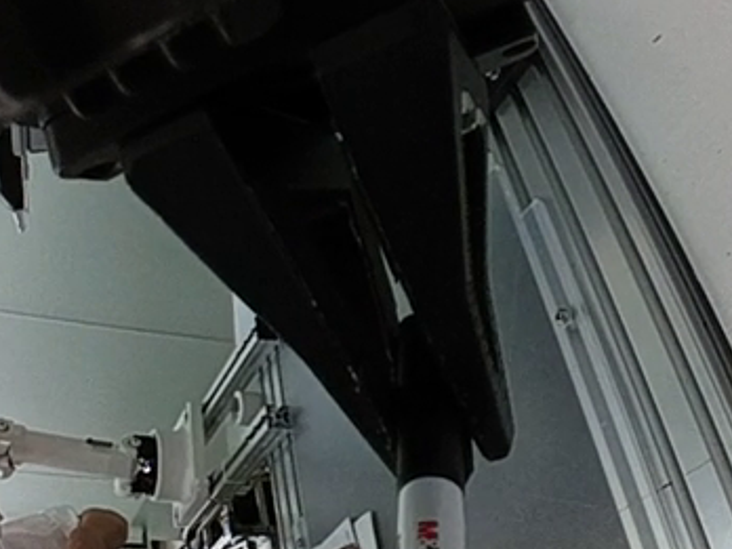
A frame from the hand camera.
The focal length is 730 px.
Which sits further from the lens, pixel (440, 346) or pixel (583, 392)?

Pixel (583, 392) is more distant.

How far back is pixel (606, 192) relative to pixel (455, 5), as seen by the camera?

29.6cm farther.

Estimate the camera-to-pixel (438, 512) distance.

10.3cm or so.

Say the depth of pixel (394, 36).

Pixel (394, 36) sits about 10.2cm away.

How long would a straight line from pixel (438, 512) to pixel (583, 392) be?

Estimated: 32.9cm.

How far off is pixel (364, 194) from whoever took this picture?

About 11.3cm.

